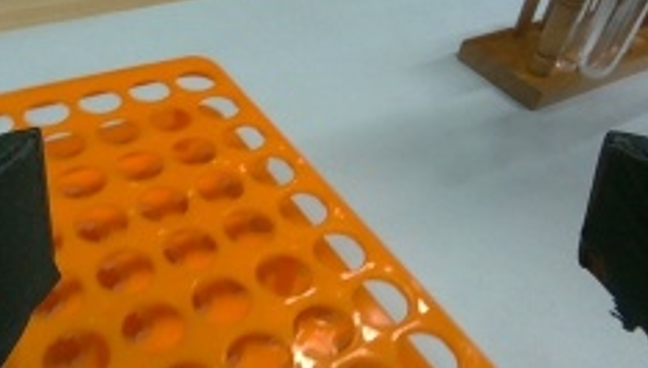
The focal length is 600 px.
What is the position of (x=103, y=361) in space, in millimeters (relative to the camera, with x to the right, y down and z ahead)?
(-61, 49, 164)

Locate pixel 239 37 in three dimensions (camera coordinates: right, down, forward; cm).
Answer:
(-5.7, -9.9, 39.6)

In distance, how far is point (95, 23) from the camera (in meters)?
0.379

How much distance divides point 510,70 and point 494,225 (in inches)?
5.24

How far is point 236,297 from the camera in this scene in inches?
7.35

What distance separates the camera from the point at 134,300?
0.581 ft

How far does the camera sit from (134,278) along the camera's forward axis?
0.609ft

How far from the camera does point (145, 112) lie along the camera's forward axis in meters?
0.244

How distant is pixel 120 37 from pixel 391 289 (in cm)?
26.0

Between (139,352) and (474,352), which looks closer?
(139,352)

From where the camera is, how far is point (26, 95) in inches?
9.35

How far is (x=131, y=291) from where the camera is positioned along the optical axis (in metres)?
0.182

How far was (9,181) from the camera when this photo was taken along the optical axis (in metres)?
0.076

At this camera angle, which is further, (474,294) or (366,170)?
(366,170)

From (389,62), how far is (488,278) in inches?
6.98

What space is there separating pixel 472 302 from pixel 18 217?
0.218 metres

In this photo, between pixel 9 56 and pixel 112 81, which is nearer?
pixel 112 81
